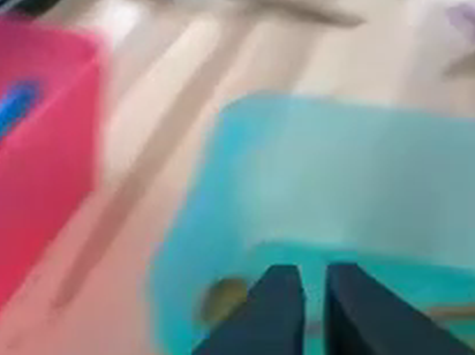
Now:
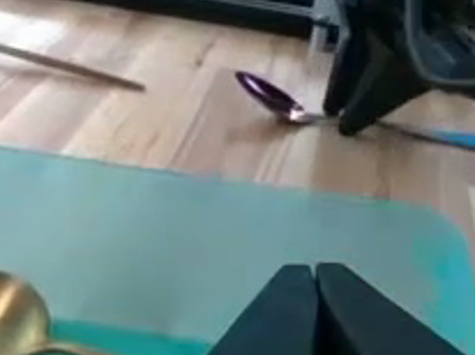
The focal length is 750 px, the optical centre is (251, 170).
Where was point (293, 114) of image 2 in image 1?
out of view
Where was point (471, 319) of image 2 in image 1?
out of view
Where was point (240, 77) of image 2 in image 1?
[453, 9]
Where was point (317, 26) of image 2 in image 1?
out of view
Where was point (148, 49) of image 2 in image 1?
out of view
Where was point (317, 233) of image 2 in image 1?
out of view
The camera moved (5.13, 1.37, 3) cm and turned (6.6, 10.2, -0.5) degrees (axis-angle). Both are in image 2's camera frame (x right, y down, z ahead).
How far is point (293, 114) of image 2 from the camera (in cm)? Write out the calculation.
Same point in image 1: out of view, so can't triangulate
Depth by eye ≈ 47.4 cm
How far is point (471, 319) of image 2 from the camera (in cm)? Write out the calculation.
Same point in image 1: out of view, so can't triangulate
Depth by eye ≈ 22.0 cm
